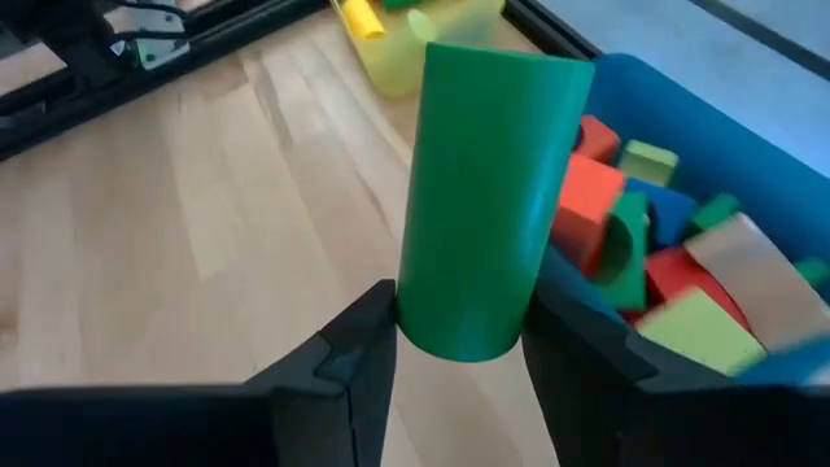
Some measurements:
Operator: Along whichever side is longest, how long is the green cylinder block located at x=502, y=97? A rough figure will do. Reply in plain English.
Robot: In the real world, the longest dimension of the green cylinder block located at x=502, y=97 is about 63 mm.
Operator: width of the green cylinder block located at x=502, y=97? A rough figure will do. Reply in plain English.
Robot: The green cylinder block located at x=502, y=97 measures 29 mm across.
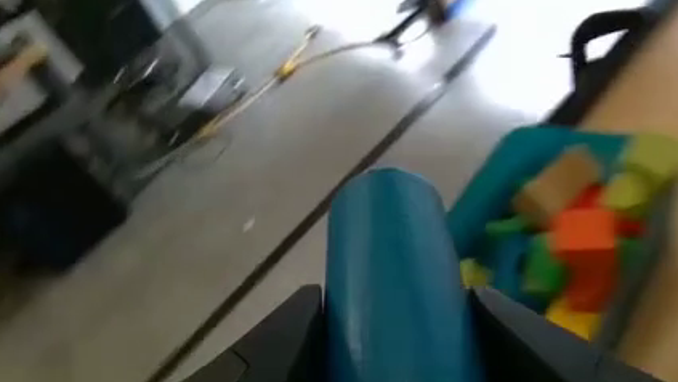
Operator: width of the green block located at x=544, y=280? A rough figure will do. Reply in plain English.
Robot: The green block located at x=544, y=280 measures 26 mm across.
